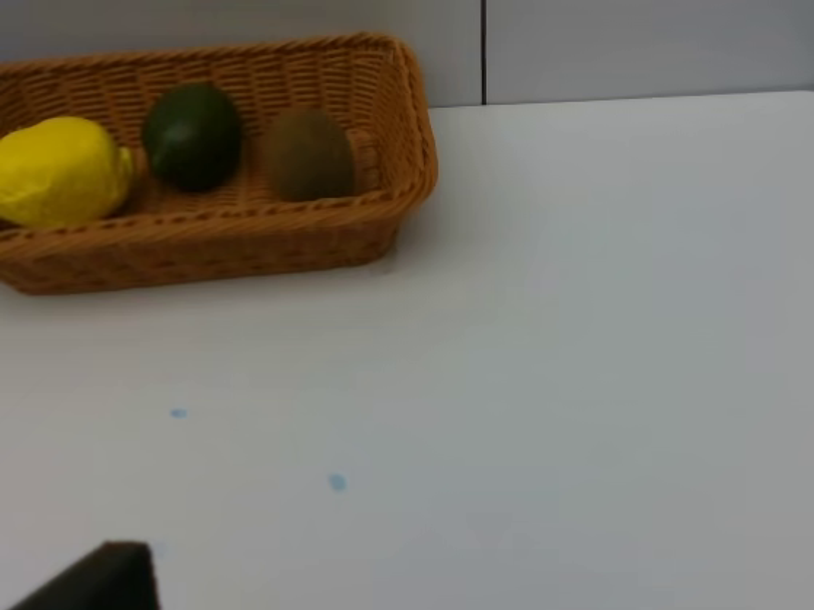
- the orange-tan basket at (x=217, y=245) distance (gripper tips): 42.9 centimeters
